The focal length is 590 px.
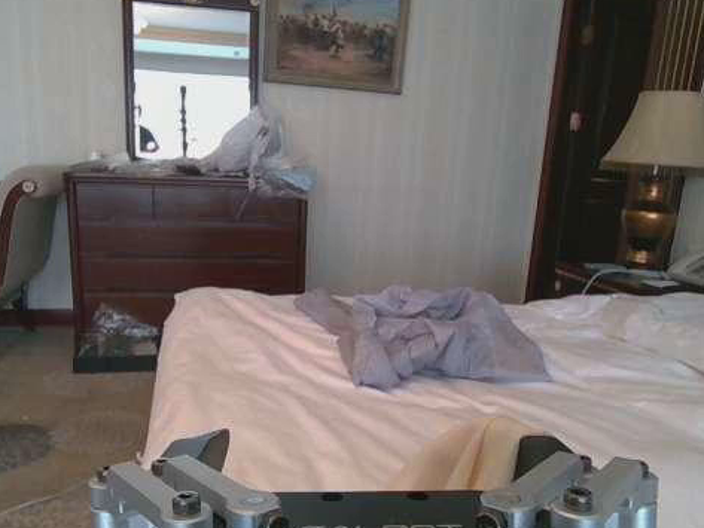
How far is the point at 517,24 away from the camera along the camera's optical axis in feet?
11.79

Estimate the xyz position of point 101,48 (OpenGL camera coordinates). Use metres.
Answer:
(-1.299, 1.118, -3.072)

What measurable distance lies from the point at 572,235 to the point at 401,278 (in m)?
1.07

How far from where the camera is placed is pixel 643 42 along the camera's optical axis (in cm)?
345.0

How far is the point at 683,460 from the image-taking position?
2.575ft

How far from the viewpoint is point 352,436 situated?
0.78m

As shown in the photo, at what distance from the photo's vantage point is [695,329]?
1.33 meters

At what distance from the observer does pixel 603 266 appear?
8.128 feet

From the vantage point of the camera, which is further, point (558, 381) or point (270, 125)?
point (270, 125)

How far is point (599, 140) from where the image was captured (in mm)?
3570

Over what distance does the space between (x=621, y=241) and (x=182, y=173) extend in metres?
2.07

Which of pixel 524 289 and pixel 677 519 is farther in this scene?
pixel 524 289

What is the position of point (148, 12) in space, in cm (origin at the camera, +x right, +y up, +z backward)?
(-104.6, 128.5, -305.1)

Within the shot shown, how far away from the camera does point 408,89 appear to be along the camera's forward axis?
137.93 inches

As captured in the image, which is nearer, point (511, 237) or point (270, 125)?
point (270, 125)

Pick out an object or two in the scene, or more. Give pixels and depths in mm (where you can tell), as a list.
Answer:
- grey-blue garment [418,336]: 1049 mm
- fabric [463,455]

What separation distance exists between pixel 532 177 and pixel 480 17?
100.6cm

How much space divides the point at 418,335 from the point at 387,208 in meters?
2.59
